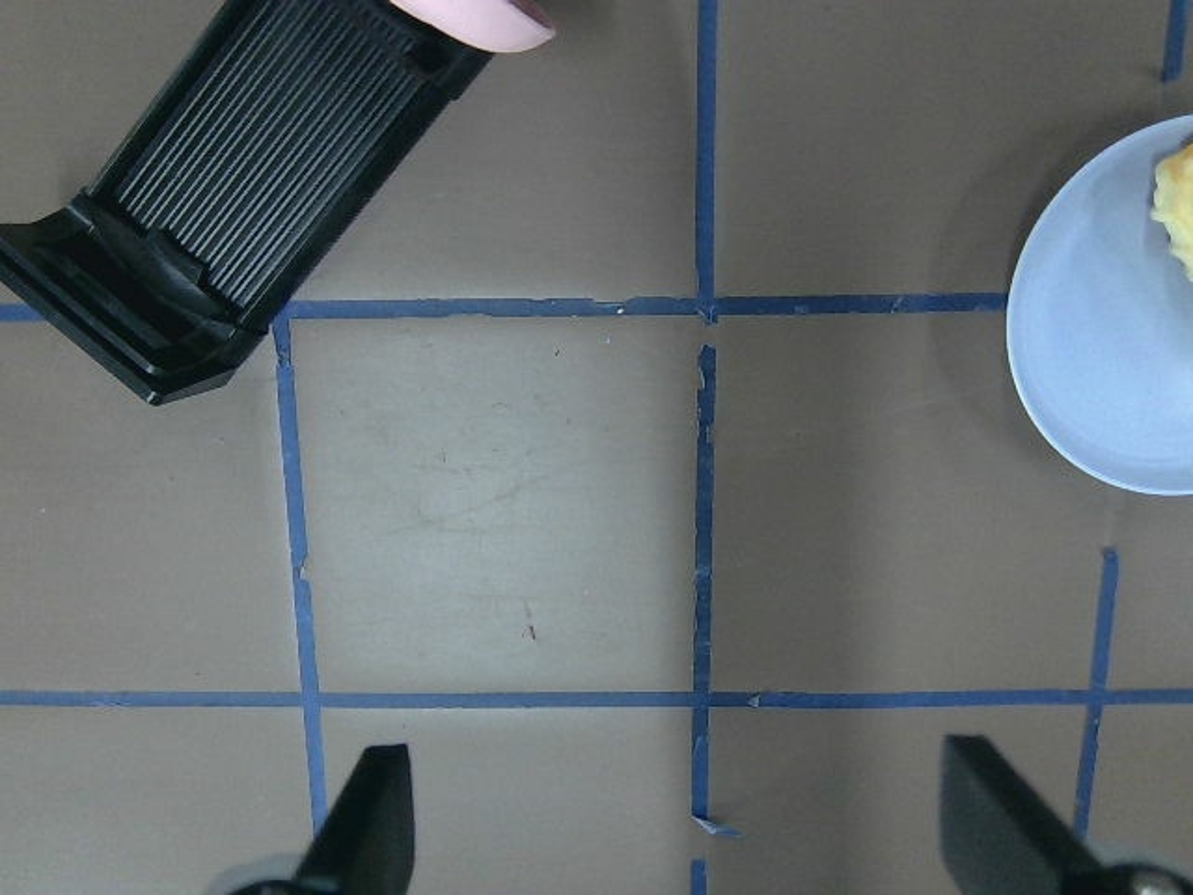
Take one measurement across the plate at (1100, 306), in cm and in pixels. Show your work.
True size ≈ 17.2 cm
Edge pixels: (1099, 153), (1099, 478)
Apparent size = 478 - 153 = 325 px
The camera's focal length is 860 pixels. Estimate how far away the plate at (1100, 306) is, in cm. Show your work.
Depth = focal length × true size / apparent size = 860 × 17.2 / 325 = 45.5 cm
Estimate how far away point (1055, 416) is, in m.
0.48
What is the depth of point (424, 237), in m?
0.48
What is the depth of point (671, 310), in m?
0.48
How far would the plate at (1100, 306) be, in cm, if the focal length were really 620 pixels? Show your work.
Depth = focal length × true size / apparent size = 620 × 17.2 / 325 = 32.8 cm
